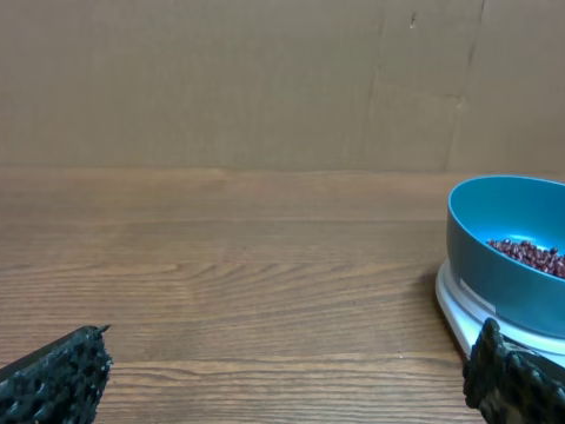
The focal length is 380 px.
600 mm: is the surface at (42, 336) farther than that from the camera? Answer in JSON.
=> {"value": false}
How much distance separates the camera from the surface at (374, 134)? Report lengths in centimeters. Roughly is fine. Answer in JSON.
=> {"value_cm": 61}
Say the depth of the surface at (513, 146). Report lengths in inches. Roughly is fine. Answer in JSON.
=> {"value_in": 25}
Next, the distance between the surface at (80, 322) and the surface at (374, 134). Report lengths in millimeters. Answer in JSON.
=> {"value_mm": 480}
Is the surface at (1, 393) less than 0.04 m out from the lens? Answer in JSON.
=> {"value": false}
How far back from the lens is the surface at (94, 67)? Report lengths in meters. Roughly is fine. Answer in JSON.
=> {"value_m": 0.55}
